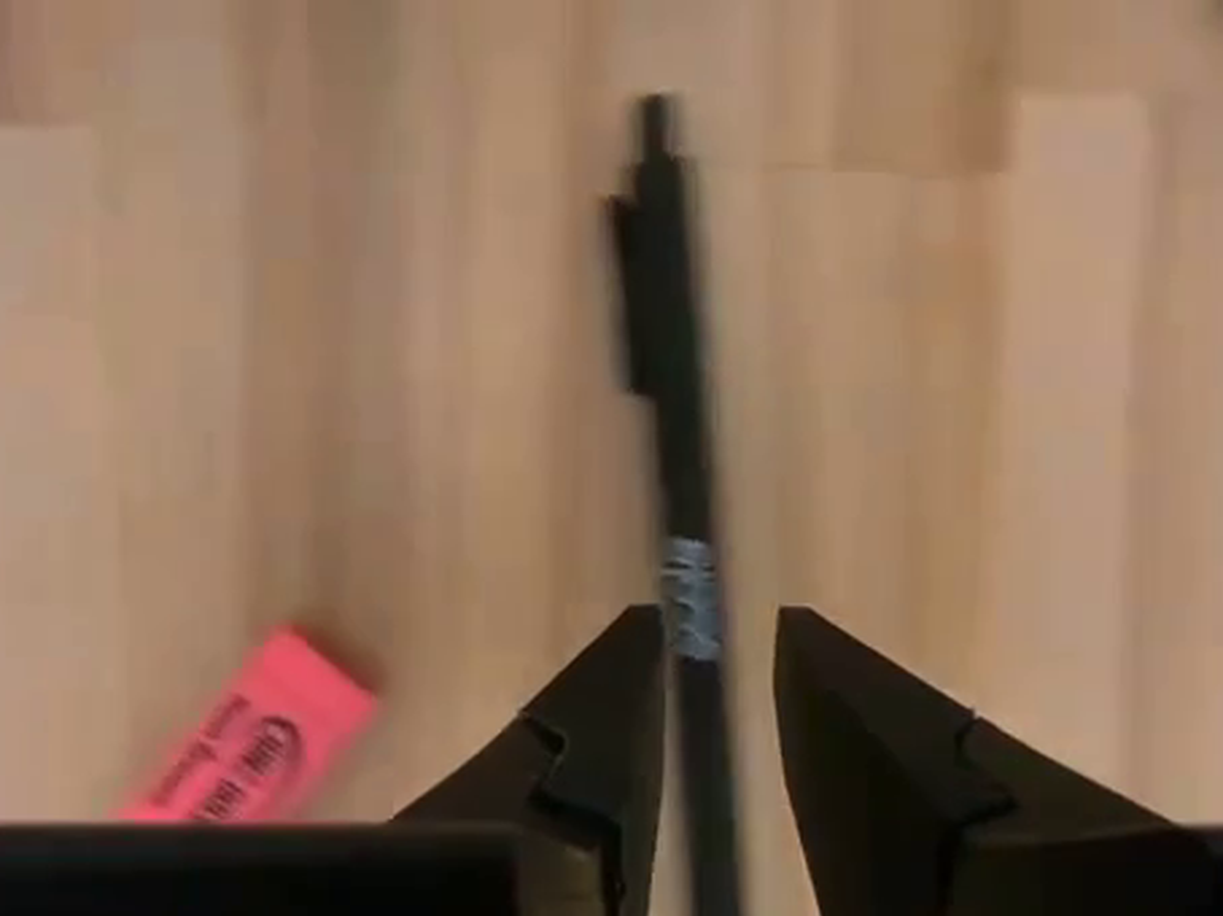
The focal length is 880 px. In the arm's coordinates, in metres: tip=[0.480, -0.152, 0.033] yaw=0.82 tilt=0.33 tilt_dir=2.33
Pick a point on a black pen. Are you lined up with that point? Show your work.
Black pen: at (674, 472)
Where the gripper would land: (712, 611)
Gap right in the picture ≈ -0.006 m
Gap up in the picture ≈ 0.021 m
Picture right, in the arm's axes = (cos(yaw), sin(yaw)) = (cos(0.82), sin(0.82)) = (0.682, 0.731)
Picture up, in the arm's axes = (-sin(yaw), cos(yaw)) = (-0.731, 0.682)
Move = gap right · picture right + gap up · picture up = -0.006 · (0.682, 0.731) + 0.021 · (-0.731, 0.682) = (-0.019, 0.010) m
Goal = tip + move = (0.480, -0.152) + (-0.019, 0.010) = (0.461, -0.142) m
Length of the move = √((-0.019)² + 0.010²) = 0.021 m
Lined up (within 0.02 m)? 0.021 ≥ 0.02, so no
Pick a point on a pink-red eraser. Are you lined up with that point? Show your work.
Pink-red eraser: at (251, 763)
Where the gripper would land: (712, 611)
Gap right in the picture ≈ -0.071 m
Gap up in the picture ≈ -0.024 m
Picture right, in the arm's axes = (cos(yaw), sin(yaw)) = (cos(0.82), sin(0.82)) = (0.682, 0.731)
Picture up, in the arm's axes = (-sin(yaw), cos(yaw)) = (-0.731, 0.682)
Move = gap right · picture right + gap up · picture up = -0.071 · (0.682, 0.731) + (-0.024) · (-0.731, 0.682) = (-0.031, -0.068) m
Goal = tip + move = (0.480, -0.152) + (-0.031, -0.068) = (0.449, -0.220) m
Length of the move = √((-0.031)² + (-0.068)²) = 0.075 m
Lined up (within 0.02 m)? 0.075 ≥ 0.02, so no
